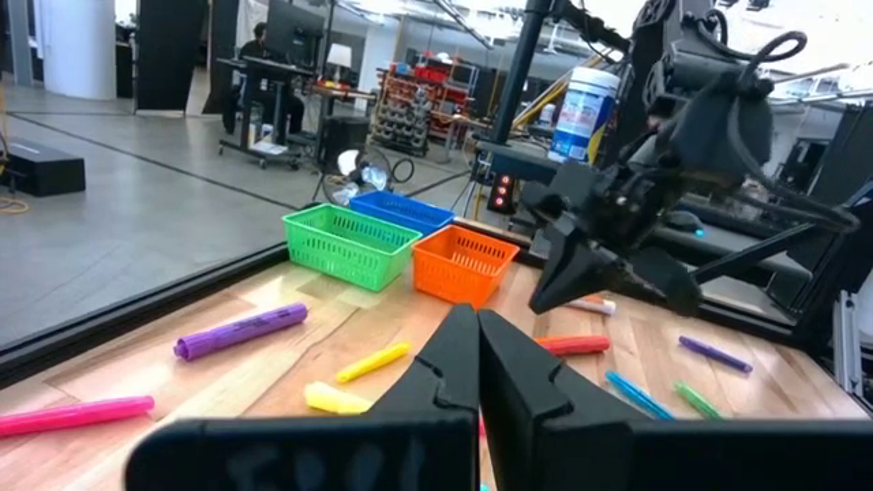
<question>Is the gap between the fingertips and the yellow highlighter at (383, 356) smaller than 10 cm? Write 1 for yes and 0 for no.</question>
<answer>0</answer>
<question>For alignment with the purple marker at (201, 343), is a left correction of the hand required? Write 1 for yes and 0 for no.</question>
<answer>1</answer>
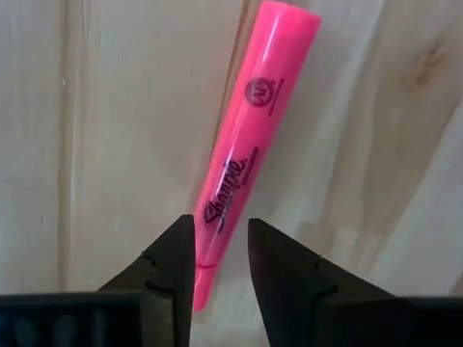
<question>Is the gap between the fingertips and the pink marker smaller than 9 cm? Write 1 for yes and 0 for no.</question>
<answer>1</answer>
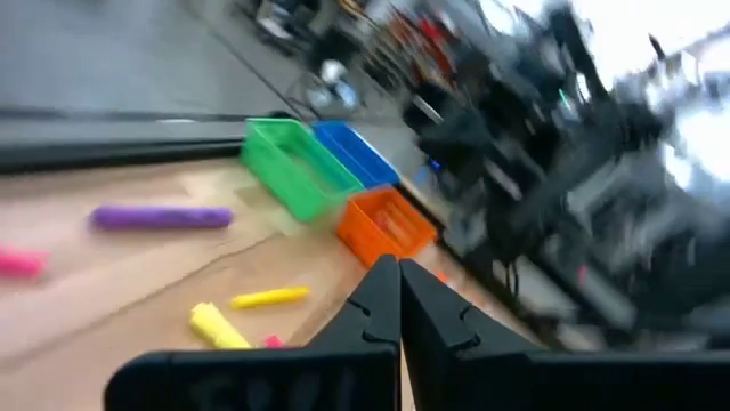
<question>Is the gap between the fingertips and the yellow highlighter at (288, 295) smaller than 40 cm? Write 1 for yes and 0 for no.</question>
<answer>1</answer>
